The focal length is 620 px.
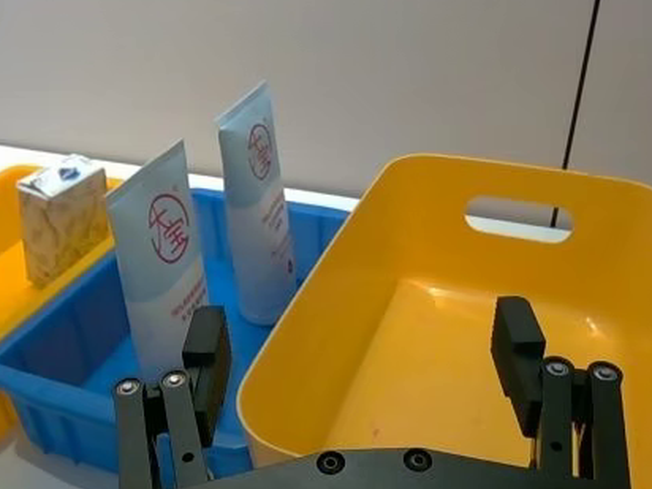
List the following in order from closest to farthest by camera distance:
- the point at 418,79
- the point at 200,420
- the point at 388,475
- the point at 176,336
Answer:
the point at 388,475, the point at 200,420, the point at 176,336, the point at 418,79

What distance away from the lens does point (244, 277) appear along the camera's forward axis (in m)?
0.442

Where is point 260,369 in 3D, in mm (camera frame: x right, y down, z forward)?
(-29, 55, 273)

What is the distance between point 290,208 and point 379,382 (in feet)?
0.511

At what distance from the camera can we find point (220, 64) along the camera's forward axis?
647mm

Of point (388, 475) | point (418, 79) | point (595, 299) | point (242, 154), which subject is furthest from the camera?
point (418, 79)

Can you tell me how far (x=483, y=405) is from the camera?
412 mm

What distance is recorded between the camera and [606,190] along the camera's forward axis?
42.5 centimetres

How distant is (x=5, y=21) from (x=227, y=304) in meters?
0.455

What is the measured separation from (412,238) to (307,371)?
0.198 meters

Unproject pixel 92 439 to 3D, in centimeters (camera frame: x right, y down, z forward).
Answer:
(-12.9, 10.8, 34.3)

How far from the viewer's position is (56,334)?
387 millimetres

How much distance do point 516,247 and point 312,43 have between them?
0.286 m

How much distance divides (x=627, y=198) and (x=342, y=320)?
0.694 feet

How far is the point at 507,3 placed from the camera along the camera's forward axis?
54.1 centimetres

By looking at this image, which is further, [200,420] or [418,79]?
[418,79]

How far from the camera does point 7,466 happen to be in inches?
14.48

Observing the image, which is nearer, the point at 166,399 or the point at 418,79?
the point at 166,399

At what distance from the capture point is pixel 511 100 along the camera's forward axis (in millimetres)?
581

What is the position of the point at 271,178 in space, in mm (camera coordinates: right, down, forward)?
(-36, -44, 418)

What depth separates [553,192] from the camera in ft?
1.460

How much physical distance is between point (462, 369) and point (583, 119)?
28.1cm

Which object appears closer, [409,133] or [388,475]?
[388,475]
